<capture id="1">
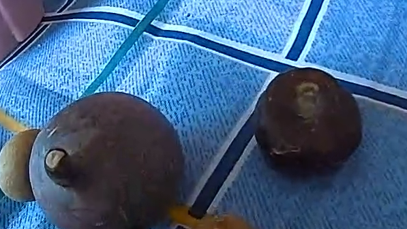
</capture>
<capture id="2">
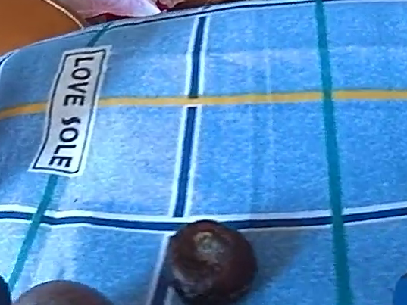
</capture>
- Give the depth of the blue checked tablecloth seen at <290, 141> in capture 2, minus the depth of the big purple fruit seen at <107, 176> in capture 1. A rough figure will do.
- 5 in.
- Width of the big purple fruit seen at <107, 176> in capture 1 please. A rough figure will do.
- 2 in.
